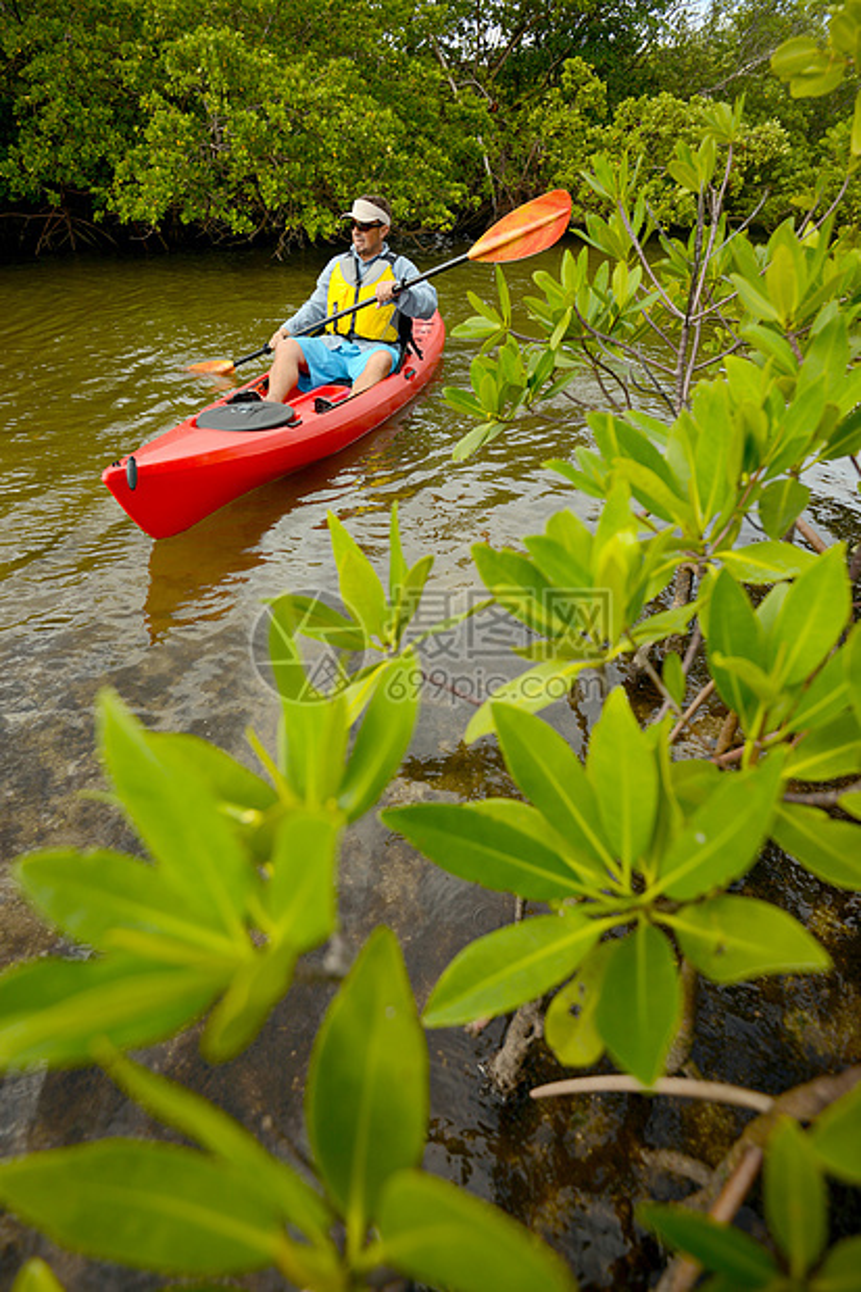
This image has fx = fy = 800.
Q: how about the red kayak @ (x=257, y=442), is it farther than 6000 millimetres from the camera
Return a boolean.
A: false
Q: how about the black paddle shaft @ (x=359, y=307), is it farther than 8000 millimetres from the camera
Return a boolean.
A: false
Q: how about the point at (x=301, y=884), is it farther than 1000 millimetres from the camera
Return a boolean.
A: false
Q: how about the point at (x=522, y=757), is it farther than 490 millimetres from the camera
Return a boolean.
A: true
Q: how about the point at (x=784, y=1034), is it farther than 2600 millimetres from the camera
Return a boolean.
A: false
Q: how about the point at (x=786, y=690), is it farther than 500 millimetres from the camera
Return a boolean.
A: true
